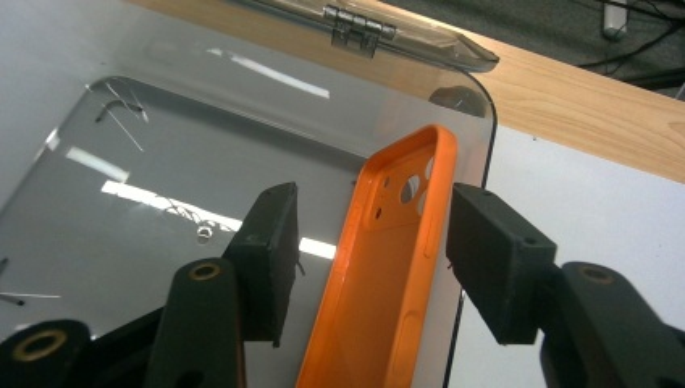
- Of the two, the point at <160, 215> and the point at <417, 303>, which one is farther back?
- The point at <160, 215>, I'd say.
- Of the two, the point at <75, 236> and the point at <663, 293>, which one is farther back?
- The point at <663, 293>, I'd say.
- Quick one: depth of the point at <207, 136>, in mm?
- The depth is 223 millimetres.
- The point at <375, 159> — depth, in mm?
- I'd estimate 208 millimetres.
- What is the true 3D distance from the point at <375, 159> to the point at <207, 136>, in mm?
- That's roughly 108 millimetres.
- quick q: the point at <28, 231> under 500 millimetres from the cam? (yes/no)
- Yes.
